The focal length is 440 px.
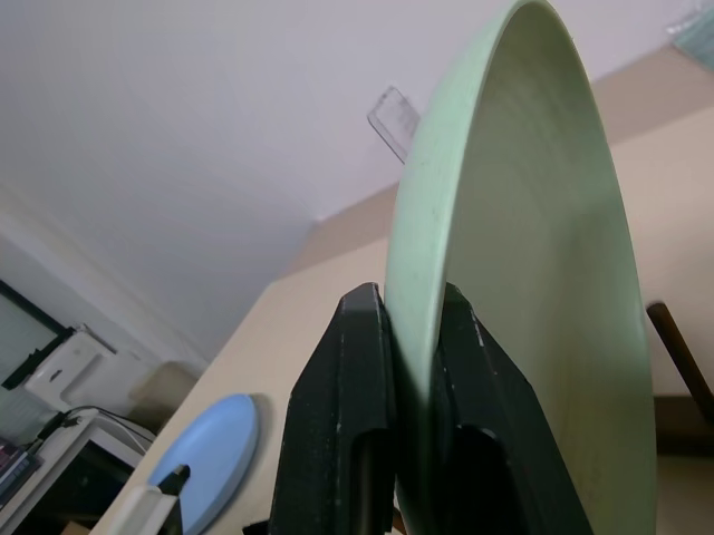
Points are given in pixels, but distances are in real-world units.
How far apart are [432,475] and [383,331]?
0.87 inches

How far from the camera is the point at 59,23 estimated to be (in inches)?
33.93

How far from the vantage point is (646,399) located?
0.185 m

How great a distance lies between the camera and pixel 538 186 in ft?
0.567

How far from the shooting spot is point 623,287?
200 millimetres

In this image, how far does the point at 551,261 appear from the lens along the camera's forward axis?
0.185m

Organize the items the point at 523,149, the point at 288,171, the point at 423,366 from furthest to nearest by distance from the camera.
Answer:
the point at 288,171 > the point at 523,149 > the point at 423,366

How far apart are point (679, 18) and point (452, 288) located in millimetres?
652

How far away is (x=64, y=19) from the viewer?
2.789 ft

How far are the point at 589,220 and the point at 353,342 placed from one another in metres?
0.168

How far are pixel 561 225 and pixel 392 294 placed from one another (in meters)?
0.142

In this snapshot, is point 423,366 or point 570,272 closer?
point 423,366

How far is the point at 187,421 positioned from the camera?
0.671m

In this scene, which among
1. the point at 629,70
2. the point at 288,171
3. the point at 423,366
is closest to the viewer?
the point at 423,366

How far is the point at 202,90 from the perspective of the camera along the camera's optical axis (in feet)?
2.786

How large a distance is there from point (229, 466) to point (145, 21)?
777mm

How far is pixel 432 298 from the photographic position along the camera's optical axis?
66mm

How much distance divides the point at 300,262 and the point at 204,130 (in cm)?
34.6

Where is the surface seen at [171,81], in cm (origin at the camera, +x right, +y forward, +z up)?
(-35.4, 86.1, 36.4)

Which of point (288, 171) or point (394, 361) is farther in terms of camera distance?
point (288, 171)

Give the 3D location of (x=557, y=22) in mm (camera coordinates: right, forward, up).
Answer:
(61, 130, 73)

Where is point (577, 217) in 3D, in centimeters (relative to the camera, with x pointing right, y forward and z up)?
(9.8, 19.2, 2.1)

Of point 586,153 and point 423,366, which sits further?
point 586,153
